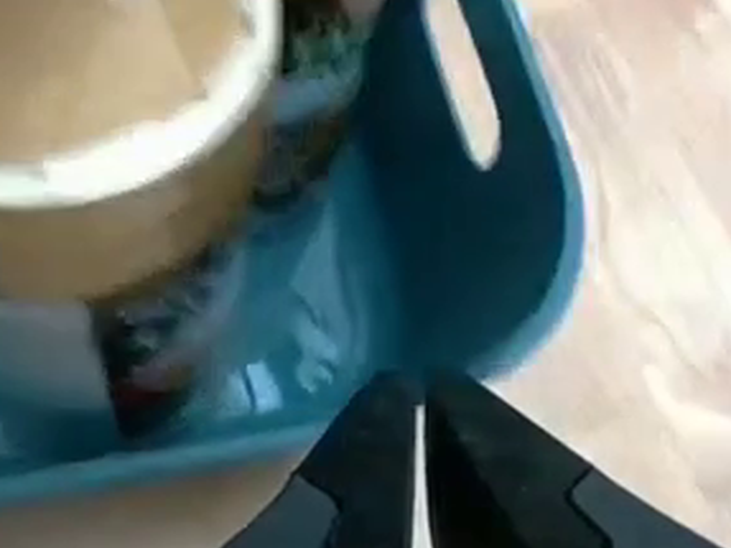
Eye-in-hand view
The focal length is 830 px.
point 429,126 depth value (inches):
7.8
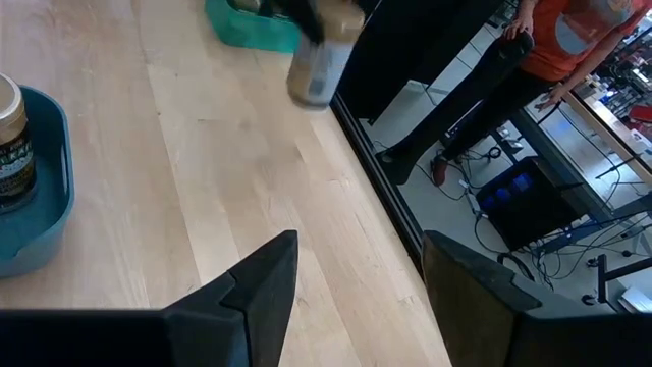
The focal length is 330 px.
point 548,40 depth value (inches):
59.6
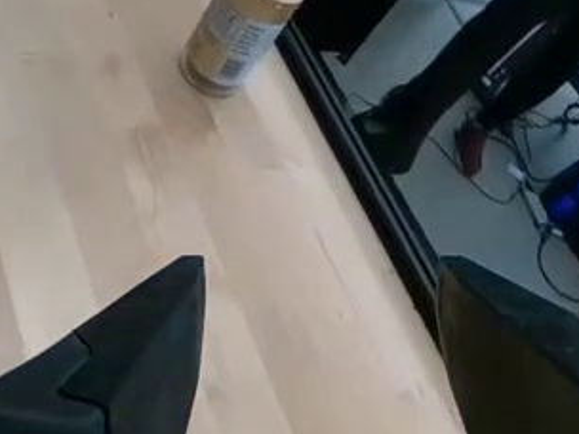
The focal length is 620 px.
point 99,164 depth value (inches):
16.5
